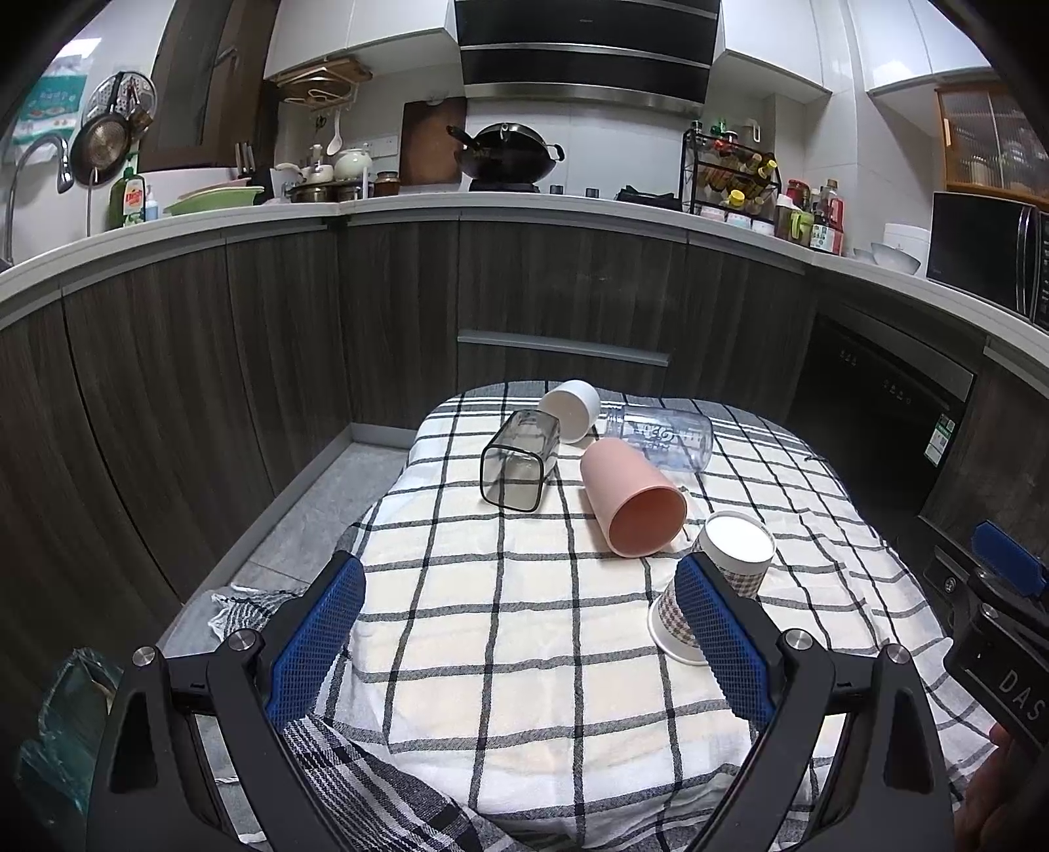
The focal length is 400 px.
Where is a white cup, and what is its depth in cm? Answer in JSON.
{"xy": [572, 408], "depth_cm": 47.0}
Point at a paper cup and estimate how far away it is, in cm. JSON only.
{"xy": [743, 555], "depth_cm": 20.4}
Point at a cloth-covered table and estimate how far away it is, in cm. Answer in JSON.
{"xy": [525, 656], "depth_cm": 24.1}
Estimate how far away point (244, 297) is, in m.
0.697
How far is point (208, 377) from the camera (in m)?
0.636
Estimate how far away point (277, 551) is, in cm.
89.3
